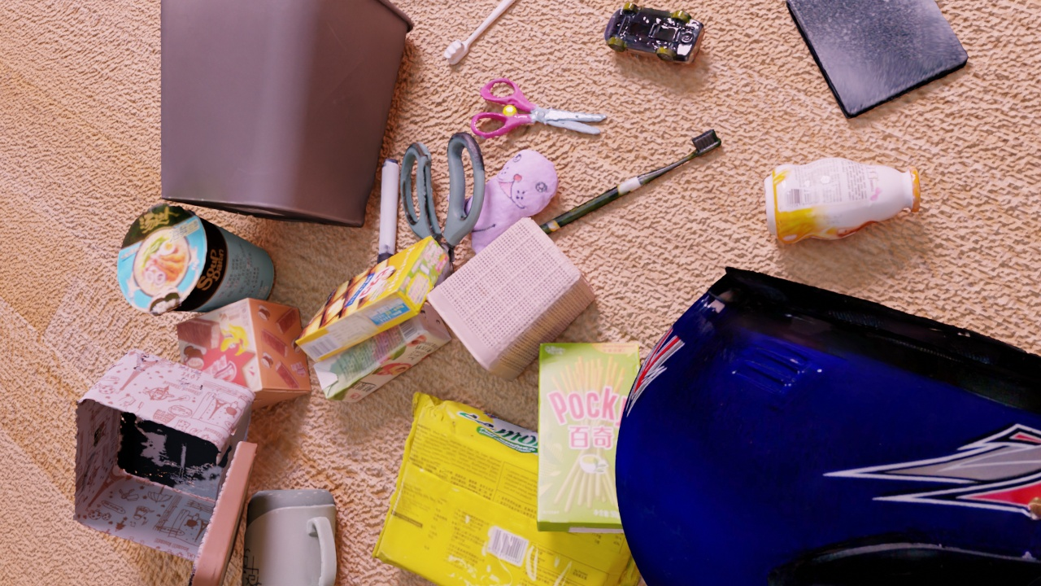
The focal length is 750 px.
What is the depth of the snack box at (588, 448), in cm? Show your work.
Edges: (589, 343), (587, 532)
Actual size ≈ 15.2 cm
Size in the image = √((589 − 587)² + (532 − 343)²) = 189 px
Depth = focal length × actual size ÷ size in the image = 750 × 15.2 ÷ 189 = 60.3 cm
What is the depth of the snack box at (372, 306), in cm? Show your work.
Edges: (296, 343), (448, 260)
Actual size ≈ 16.0 cm
Size in the image = √((448 − 296)² + (343 − 260)²) = 173 px
Depth = focal length × actual size ÷ size in the image = 750 × 16.0 ÷ 173 = 69.4 cm
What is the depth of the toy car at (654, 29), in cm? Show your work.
Edges: (608, 22), (701, 40)
Actual size ≈ 8.4 cm
Size in the image = √((701 − 608)² + (40 − 22)²) = 95 px
Depth = focal length × actual size ÷ size in the image = 750 × 8.4 ÷ 95 = 66.3 cm
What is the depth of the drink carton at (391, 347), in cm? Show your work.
Edges: (322, 390), (446, 325)
Actual size ≈ 13.3 cm
Size in the image = √((446 − 322)² + (390 − 325)²) = 140 px
Depth = focal length × actual size ÷ size in the image = 750 × 13.3 ÷ 140 = 71.2 cm
